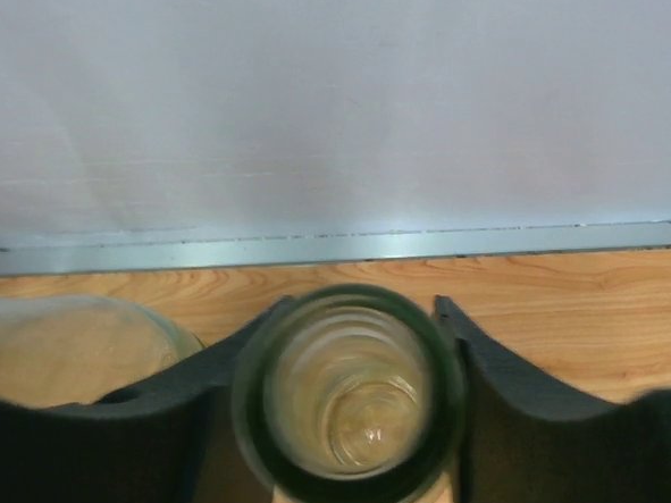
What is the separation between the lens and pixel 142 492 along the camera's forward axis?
0.060 m

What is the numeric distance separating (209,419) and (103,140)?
0.248 metres

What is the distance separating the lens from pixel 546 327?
1.179 feet

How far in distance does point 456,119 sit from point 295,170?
107 mm

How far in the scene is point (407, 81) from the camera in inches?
9.41

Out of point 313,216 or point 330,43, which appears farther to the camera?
point 313,216

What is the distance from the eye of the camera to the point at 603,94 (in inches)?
9.72

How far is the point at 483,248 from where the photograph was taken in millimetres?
393

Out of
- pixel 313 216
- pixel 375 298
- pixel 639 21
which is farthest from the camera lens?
pixel 313 216

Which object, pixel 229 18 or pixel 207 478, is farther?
pixel 229 18

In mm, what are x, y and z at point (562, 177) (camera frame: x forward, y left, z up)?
(329, -161, 52)

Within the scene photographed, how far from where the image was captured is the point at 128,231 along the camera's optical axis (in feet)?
1.298

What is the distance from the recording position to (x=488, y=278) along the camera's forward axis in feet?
1.233

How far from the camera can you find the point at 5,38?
21.4cm

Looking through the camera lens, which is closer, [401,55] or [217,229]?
[401,55]

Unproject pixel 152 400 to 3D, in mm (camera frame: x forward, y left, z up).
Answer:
(75, 27, -22)

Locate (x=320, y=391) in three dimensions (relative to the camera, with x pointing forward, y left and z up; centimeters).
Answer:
(12.6, 0.3, -3.5)

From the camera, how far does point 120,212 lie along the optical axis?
14.38 inches

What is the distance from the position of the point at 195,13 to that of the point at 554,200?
0.282 meters

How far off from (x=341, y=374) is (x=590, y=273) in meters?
0.319

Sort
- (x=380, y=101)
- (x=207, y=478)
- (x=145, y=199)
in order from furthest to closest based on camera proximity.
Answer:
(x=145, y=199) > (x=380, y=101) > (x=207, y=478)

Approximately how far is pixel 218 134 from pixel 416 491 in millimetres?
227

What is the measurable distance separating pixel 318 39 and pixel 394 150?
0.322 ft
